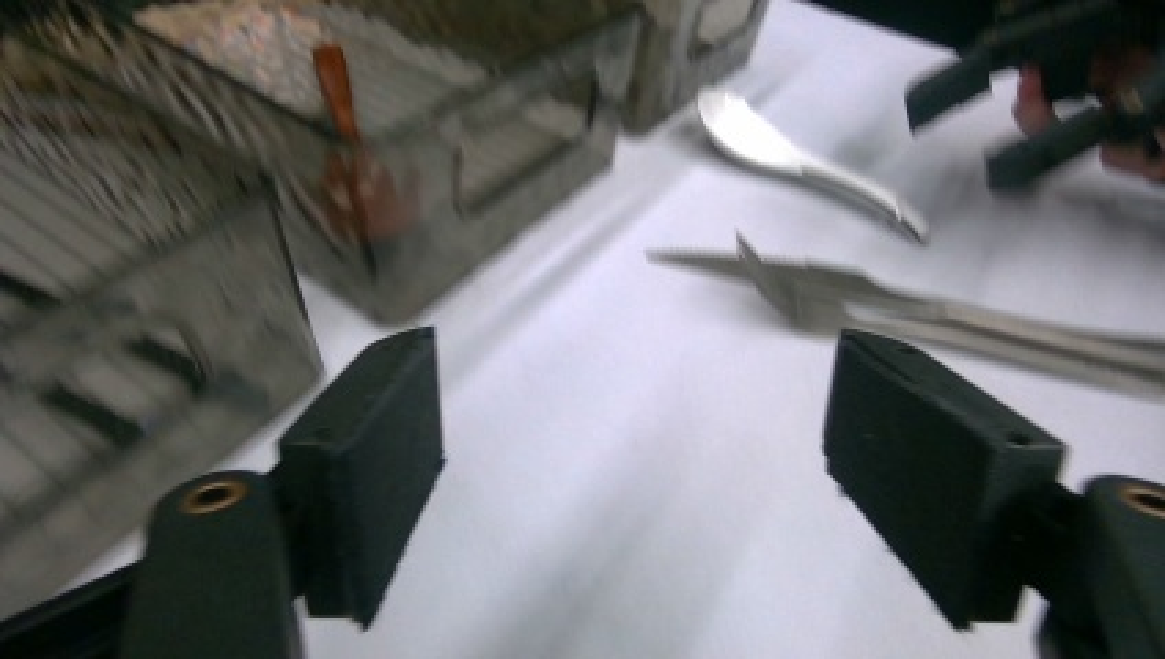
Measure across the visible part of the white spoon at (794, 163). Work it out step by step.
Physical size ≈ 13.0 cm
Opposite edges: (699, 104), (920, 243)
Size in the image = √((920 - 699)² + (243 - 104)²) = 261 px
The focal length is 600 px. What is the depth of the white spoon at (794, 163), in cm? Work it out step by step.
Distance = focal length × physical size / size in the image = 600 × 13.0 / 261 = 29.9 cm
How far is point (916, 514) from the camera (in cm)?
7.9
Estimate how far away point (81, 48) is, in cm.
21.0
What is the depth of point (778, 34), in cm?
43.3
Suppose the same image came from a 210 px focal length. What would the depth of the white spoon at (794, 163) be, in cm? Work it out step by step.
Distance = focal length × physical size / size in the image = 210 × 13.0 / 261 = 10.5 cm
